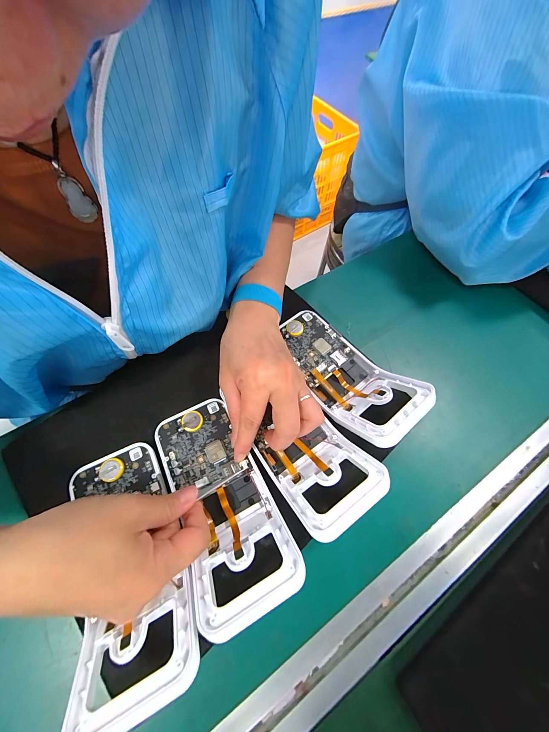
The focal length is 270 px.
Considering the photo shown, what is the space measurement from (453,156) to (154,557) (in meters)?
0.463

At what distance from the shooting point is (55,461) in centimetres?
25.9

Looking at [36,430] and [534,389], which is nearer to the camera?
[36,430]

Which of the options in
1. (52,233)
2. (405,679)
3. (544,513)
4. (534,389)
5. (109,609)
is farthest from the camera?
(534,389)

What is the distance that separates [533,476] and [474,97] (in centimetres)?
38.3

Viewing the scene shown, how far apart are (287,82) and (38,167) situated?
0.163 metres

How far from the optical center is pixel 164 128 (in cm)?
16.9

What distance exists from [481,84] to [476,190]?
0.090 meters

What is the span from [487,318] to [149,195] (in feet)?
1.368

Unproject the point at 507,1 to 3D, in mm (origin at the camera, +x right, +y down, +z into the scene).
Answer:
(208, -326, 245)

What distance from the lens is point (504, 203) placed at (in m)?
0.297

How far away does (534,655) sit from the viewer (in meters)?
0.217

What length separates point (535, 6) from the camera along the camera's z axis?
0.769 feet

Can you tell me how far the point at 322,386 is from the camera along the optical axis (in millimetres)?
292

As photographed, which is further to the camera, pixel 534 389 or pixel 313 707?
pixel 534 389

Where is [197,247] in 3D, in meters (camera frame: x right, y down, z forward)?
(-0.061, -0.094, 0.219)

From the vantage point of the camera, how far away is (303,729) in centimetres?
20.6

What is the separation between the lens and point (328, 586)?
9.53 inches

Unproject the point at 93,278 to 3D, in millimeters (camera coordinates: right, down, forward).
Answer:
(-139, -68, 211)

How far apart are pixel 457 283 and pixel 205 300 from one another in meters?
0.345

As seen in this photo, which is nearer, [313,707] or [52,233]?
[52,233]

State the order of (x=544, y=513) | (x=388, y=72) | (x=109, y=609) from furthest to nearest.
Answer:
(x=388, y=72), (x=544, y=513), (x=109, y=609)

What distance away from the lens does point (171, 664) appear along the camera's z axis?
6.49 inches
